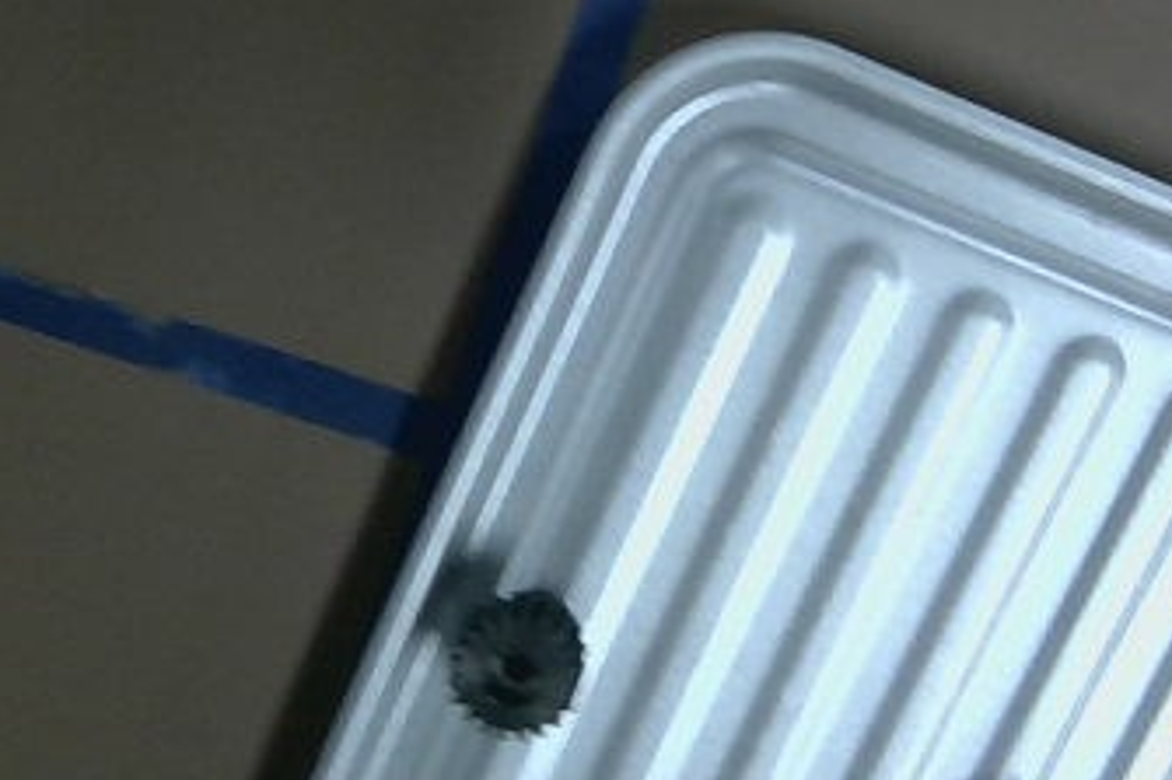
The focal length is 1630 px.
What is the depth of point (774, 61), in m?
0.247
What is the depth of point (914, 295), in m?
0.261
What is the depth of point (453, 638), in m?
0.269
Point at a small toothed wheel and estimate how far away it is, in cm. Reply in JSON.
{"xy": [519, 652], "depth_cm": 26.1}
